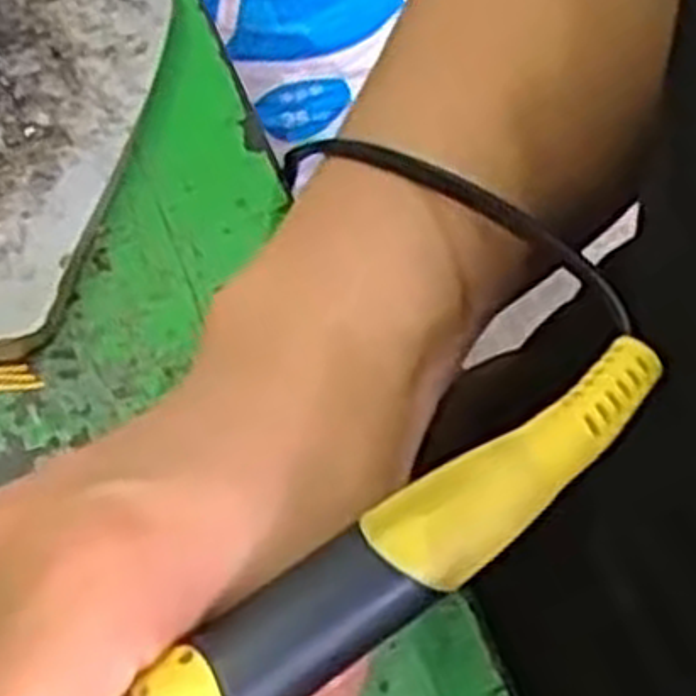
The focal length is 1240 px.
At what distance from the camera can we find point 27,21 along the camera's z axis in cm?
33.1

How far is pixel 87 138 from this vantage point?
1.019ft

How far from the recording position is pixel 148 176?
319mm

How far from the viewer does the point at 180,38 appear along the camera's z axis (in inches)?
13.38

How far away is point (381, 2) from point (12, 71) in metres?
0.598

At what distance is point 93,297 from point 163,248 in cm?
2.3

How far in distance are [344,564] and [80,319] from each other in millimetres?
119

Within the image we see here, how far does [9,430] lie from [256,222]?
85 mm

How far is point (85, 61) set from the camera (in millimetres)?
324

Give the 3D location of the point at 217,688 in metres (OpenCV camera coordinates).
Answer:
(-0.020, 0.051, 0.192)

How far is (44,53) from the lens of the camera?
0.325m

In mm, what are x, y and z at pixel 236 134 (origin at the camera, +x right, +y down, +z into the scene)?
(-31, -59, 337)

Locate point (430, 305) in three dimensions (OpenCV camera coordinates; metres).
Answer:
(0.016, -0.009, 0.253)

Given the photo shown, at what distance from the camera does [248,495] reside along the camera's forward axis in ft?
0.690

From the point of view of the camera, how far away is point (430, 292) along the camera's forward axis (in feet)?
0.831

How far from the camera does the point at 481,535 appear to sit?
204mm
